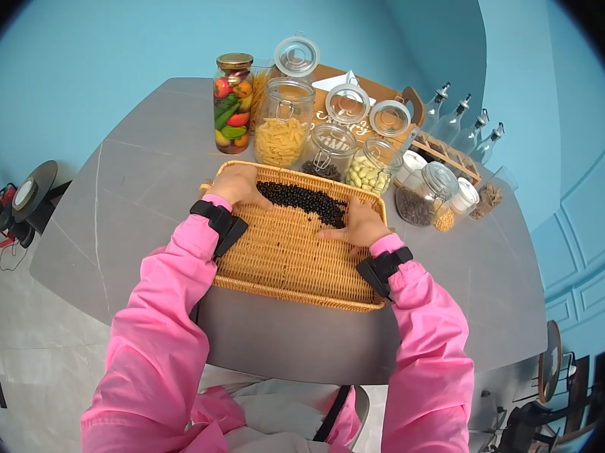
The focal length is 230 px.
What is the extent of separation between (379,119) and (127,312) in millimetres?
581

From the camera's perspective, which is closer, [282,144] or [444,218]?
[282,144]

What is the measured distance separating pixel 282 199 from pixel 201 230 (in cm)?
21.4

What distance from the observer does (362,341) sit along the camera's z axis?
35.5cm

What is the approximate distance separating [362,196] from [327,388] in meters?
0.468

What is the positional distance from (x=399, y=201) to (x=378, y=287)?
293 mm

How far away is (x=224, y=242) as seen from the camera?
336 millimetres

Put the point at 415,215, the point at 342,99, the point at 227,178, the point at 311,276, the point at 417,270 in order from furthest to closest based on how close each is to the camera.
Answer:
the point at 415,215 > the point at 342,99 > the point at 311,276 > the point at 227,178 > the point at 417,270

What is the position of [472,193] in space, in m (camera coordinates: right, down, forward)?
(0.538, -0.115, 0.581)

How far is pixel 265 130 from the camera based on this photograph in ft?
1.533

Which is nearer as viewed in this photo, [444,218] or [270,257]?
[270,257]

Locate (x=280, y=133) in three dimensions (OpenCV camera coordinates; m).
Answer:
(-0.045, -0.199, 0.465)

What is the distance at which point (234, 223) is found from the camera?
0.347 m

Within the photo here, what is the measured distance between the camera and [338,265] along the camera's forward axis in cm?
42.7

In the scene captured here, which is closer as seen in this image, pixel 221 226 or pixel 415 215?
pixel 221 226

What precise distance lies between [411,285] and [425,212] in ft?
1.135

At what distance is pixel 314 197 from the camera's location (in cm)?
48.2

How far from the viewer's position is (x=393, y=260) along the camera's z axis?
30.2cm

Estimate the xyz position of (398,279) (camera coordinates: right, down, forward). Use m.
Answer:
(0.135, 0.072, 0.298)

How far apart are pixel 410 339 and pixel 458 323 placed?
0.234 ft

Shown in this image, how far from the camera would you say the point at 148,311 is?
8.61 inches

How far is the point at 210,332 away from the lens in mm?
317

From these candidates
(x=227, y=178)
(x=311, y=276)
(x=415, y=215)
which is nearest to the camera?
(x=227, y=178)
